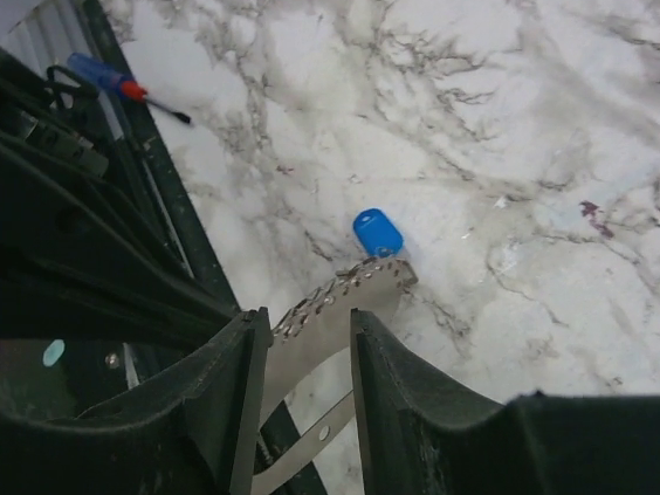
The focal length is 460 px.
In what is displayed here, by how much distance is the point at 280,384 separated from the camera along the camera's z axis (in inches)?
7.42

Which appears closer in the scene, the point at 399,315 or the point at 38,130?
the point at 38,130

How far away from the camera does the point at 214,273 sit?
0.34 meters

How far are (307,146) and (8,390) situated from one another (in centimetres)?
31.3

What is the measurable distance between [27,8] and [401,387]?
0.68 meters

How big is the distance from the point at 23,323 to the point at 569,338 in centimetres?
23.7

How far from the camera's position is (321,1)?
15.09 inches

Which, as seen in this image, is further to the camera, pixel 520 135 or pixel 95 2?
pixel 95 2

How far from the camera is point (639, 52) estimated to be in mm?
272

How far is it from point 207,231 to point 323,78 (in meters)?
0.15

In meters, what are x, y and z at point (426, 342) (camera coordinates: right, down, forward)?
(0.055, 0.054, 0.261)

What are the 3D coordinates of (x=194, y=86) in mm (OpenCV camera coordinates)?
(-120, -143, 408)

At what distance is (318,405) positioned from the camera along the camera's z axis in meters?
0.27

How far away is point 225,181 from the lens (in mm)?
357

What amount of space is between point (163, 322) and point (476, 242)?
0.617 ft

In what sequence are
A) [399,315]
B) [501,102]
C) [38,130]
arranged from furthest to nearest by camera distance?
[501,102] > [399,315] > [38,130]

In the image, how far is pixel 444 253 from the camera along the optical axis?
0.28m

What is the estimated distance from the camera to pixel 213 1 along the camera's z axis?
0.44 m

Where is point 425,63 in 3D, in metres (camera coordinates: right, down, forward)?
(0.067, -0.128, 0.325)

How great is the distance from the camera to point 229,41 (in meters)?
0.41

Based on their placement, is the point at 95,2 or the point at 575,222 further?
the point at 95,2

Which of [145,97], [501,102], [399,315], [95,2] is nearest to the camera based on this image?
[399,315]

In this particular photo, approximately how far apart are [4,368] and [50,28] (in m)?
0.39
